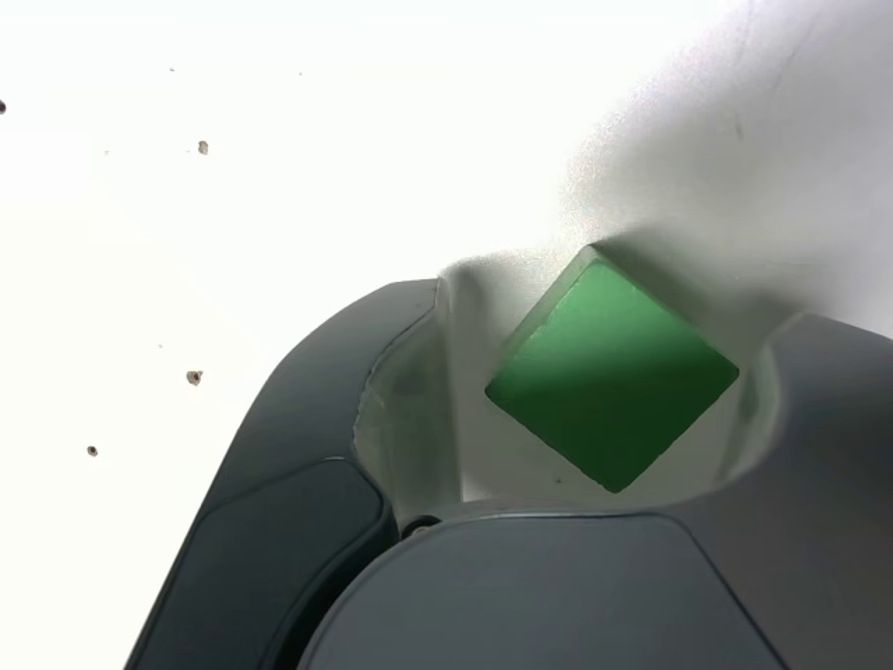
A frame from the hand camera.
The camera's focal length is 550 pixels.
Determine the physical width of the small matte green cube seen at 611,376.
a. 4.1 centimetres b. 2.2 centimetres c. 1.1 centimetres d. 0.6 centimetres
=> a
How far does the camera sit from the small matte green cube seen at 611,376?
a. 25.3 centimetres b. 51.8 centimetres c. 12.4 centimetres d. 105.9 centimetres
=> c
